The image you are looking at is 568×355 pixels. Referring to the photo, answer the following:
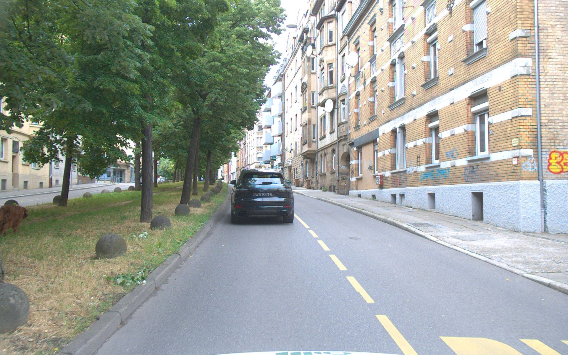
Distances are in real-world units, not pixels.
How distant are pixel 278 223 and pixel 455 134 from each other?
23.7 ft

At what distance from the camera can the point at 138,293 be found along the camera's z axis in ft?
19.1

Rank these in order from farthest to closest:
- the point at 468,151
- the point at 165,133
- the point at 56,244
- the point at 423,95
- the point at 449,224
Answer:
the point at 165,133
the point at 423,95
the point at 468,151
the point at 449,224
the point at 56,244

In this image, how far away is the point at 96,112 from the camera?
10.3 metres

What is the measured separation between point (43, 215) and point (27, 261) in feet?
27.3

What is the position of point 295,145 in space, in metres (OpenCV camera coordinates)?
(0.90, -3.44, 60.38)

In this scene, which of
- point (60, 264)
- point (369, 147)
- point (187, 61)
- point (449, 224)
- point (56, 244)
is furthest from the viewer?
point (369, 147)

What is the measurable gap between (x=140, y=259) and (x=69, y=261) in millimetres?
1090

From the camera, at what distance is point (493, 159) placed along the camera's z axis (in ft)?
47.7

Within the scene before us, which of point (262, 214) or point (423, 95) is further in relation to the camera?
point (423, 95)

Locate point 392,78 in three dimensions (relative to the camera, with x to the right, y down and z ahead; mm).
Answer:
(5308, -4664, 24371)

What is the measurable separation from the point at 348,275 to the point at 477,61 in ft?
35.5

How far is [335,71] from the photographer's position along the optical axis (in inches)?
1463

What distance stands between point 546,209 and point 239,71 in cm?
1272

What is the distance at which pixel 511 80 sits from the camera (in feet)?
44.5

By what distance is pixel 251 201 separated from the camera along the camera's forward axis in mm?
13919

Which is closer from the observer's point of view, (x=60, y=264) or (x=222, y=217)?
(x=60, y=264)

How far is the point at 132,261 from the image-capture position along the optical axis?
744 cm

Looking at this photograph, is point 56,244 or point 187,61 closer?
point 56,244

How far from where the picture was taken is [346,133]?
34.0m

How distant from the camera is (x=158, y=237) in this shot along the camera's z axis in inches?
386

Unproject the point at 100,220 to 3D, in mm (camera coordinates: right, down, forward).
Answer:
(-5306, 1224, 13456)

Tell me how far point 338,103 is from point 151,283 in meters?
31.6
